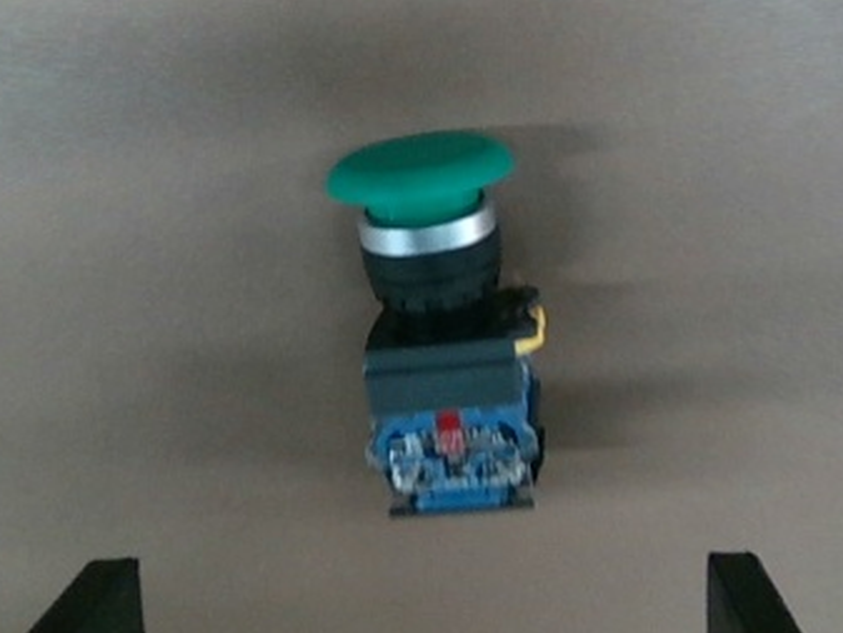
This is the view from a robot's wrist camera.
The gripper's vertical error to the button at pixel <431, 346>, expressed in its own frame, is 2.9 centimetres up.
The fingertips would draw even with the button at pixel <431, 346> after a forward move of 4.2 centimetres.
